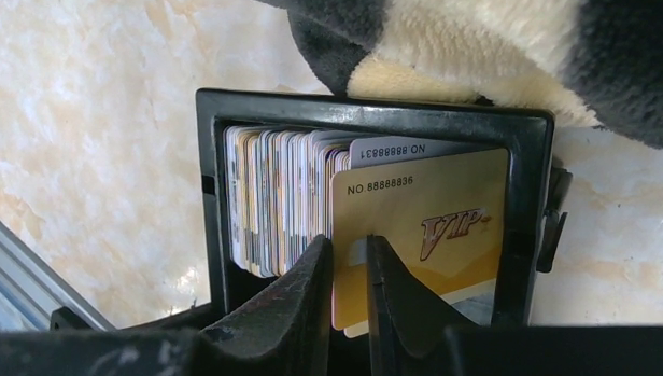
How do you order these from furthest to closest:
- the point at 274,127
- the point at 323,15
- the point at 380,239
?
the point at 274,127, the point at 380,239, the point at 323,15

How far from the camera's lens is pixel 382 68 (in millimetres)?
136

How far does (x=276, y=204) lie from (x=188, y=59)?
14.8cm

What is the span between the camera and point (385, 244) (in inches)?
5.15

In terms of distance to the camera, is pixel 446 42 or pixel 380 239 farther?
pixel 380 239

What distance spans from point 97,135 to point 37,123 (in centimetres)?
7.3

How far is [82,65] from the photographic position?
12.74 inches

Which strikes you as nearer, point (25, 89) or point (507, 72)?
point (507, 72)

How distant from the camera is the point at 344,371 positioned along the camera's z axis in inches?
9.49

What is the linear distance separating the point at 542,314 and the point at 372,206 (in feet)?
0.371

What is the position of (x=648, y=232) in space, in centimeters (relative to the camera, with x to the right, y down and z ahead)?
(12.2, 1.7, 16.9)

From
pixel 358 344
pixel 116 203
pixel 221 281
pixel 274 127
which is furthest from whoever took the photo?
pixel 116 203

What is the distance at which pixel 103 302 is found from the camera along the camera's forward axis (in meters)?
0.384

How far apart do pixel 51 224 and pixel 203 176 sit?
0.290 metres

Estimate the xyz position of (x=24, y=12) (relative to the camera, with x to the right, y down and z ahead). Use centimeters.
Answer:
(-22.0, -12.6, 34.4)

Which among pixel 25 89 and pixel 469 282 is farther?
pixel 25 89

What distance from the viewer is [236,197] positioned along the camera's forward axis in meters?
0.172

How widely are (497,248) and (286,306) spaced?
0.266 ft

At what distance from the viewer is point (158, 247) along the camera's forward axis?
329 mm

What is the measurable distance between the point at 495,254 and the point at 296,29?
0.105 meters

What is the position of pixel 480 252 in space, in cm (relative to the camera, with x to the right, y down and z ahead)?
(4.7, 2.0, 14.3)

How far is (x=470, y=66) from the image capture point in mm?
83

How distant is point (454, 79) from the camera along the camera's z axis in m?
0.088
